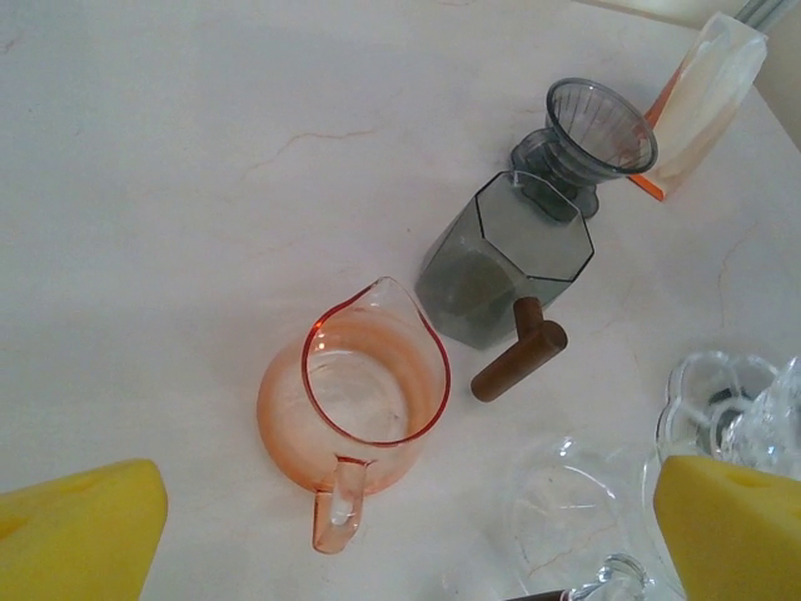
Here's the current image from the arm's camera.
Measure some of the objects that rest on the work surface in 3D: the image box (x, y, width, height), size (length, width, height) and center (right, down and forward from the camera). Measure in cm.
1. pink glass pitcher: [257, 278, 194, 275], [10.9, 10.6, 8.7], [-2.9, 5.4, 26.9] cm

